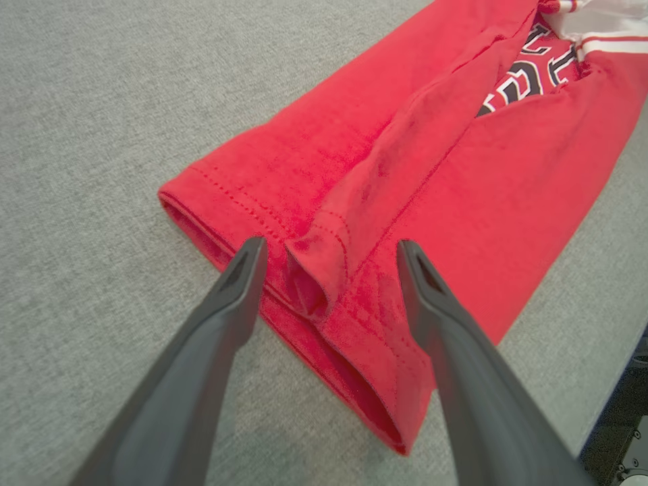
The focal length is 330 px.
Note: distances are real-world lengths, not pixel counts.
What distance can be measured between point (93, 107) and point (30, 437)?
12.4cm

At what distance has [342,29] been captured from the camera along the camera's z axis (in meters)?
0.200

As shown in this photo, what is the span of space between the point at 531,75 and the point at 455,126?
0.089 m

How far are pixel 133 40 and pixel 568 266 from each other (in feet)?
0.822

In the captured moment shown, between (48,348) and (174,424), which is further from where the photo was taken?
(48,348)

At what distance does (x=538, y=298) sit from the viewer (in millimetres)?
155

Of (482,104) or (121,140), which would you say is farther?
(482,104)

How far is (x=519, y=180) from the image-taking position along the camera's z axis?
0.551 feet

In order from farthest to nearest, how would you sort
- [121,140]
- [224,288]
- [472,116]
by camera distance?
[472,116]
[121,140]
[224,288]

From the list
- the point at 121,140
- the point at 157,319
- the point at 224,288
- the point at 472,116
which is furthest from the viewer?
the point at 472,116

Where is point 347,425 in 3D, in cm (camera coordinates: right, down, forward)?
(0.8, 6.2, 11.3)

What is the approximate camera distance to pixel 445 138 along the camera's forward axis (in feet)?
0.524

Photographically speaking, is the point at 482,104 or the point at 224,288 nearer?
the point at 224,288

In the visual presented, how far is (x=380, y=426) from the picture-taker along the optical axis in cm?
11.2

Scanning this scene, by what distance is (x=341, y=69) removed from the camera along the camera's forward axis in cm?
17.1

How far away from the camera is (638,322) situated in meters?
0.168

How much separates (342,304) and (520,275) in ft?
0.283

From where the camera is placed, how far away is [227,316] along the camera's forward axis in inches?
3.06

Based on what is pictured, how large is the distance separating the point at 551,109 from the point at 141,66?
22.8 cm

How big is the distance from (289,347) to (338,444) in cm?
3.5

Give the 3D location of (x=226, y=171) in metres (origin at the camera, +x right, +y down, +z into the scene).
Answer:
(-0.039, -0.029, 0.129)

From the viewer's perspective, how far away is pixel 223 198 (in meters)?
0.124

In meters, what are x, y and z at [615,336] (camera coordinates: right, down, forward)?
(0.144, 0.046, 0.161)
